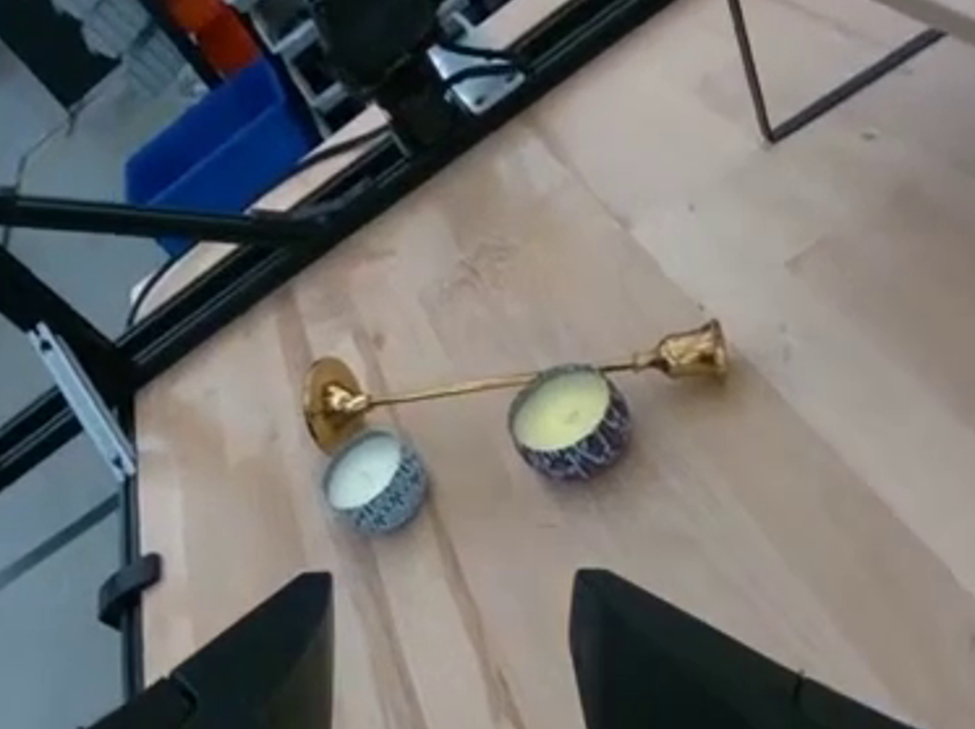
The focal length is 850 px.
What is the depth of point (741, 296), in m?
0.467
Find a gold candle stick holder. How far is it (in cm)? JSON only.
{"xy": [688, 354], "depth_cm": 43.5}
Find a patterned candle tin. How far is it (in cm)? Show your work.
Pixel: (571, 463)
Edges: (520, 455), (618, 390)
Apparent span = √((618 - 520)² + (455 - 390)²) = 118 px
Real span ≈ 6.1 cm
Depth = focal length · real span / apparent span = 850 · 6.1 / 118 = 43.9 cm
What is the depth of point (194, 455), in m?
0.677
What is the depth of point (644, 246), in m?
0.529
